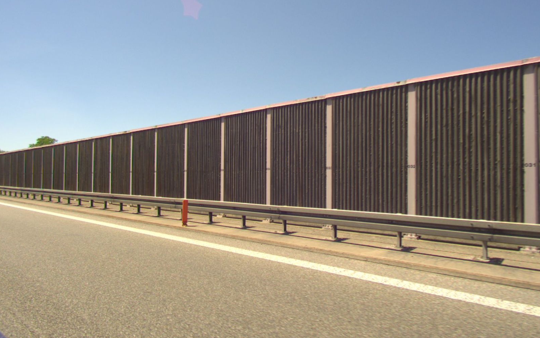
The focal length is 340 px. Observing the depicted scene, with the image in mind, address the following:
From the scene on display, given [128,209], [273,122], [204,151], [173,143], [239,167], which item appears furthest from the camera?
[128,209]

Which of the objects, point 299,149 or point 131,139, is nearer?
point 299,149

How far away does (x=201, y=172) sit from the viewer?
1173cm

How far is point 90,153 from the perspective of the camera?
1758 cm

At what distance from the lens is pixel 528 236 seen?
482cm

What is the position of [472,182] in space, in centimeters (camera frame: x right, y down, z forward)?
(388, 25, 654)

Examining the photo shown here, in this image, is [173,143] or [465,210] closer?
[465,210]

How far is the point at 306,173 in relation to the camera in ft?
29.5

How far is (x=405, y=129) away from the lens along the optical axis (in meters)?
7.38

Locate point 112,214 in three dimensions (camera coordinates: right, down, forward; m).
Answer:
(-5.65, 1.60, 11.99)

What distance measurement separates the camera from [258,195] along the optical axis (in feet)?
32.9

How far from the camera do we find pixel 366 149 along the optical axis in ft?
25.9

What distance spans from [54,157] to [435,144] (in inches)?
869

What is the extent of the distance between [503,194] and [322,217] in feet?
10.8

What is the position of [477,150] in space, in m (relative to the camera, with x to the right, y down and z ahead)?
(3.91, -0.33, 6.44)

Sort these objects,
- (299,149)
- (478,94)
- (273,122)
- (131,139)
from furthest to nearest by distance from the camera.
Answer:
(131,139)
(273,122)
(299,149)
(478,94)

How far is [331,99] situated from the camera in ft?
27.9

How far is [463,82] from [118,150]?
14.0 meters

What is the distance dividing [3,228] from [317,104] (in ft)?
31.2

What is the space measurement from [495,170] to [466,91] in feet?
5.17

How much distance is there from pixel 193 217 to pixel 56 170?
47.4 ft

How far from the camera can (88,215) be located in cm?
1257

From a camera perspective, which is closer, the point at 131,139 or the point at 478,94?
the point at 478,94
